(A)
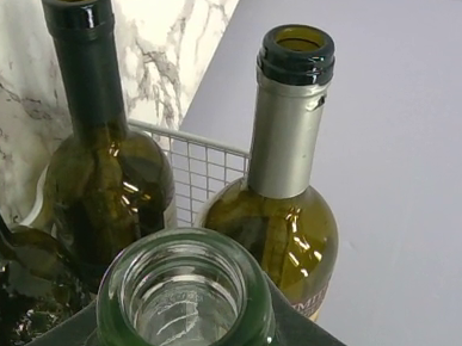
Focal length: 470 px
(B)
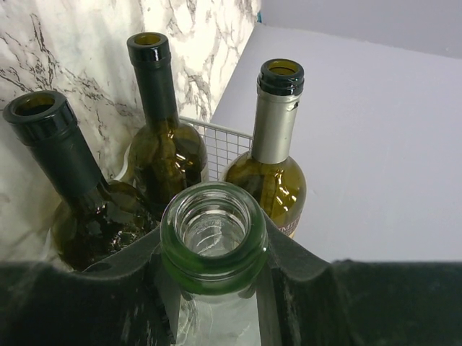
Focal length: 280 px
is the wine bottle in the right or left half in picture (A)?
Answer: left
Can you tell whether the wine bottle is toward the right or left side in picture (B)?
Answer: left
